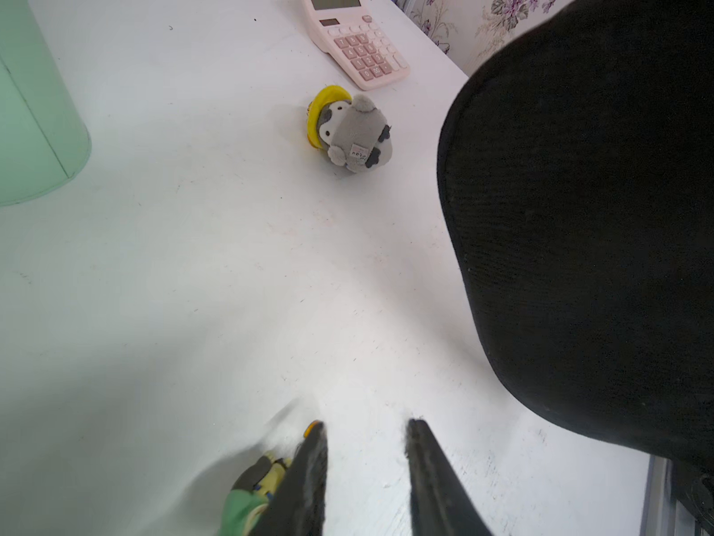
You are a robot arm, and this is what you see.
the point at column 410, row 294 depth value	0.28 m
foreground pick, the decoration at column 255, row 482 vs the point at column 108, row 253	The decoration at column 255, row 482
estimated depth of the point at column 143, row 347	0.19 m
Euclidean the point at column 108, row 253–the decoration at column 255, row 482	0.17 m
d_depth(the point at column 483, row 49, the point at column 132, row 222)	0.36 m
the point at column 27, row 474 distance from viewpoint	0.16 m
